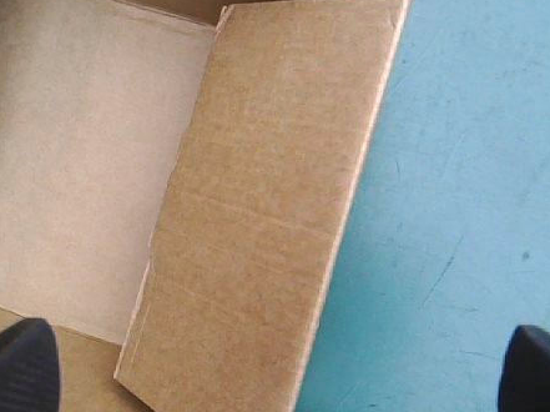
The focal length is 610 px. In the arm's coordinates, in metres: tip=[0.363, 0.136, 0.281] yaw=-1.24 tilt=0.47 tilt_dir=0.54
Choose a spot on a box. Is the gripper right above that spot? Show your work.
Box: at (146, 131)
Where the gripper would land: (300, 325)
Error right in the picture ≈ -0.091 m
Error up in the picture ≈ 0.088 m
Picture right, in the arm's axes = (cos(yaw), sin(yaw)) = (cos(-1.24), sin(-1.24)) = (0.325, -0.946)
Picture up, in the arm's axes = (-sin(yaw), cos(yaw)) = (0.946, 0.325)
Move = error right * picture right + error up * picture up = -0.091 * (0.325, -0.946) + 0.088 * (0.946, 0.325) = (0.054, 0.115) m
Target = tip + move = (0.363, 0.136) + (0.054, 0.115) = (0.417, 0.251) m
Distance to move = sqrt(0.054^2 + 0.115^2) = 0.127 m
Lined up (within 0.02 m)? 0.127 >= 0.02, so no
